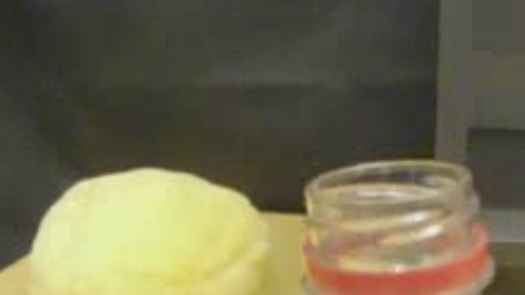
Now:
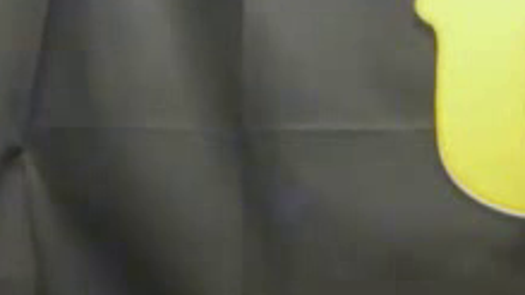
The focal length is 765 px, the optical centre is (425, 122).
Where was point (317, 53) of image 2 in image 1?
out of view
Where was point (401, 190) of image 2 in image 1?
out of view
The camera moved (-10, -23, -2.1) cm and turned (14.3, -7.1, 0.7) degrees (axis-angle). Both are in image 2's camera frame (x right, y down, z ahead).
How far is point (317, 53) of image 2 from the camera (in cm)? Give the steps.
Match in image 1: out of view, so can't triangulate
Estimated depth ≈ 87.1 cm
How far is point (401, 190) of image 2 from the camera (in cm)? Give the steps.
Match in image 1: out of view, so can't triangulate
Estimated depth ≈ 82.6 cm
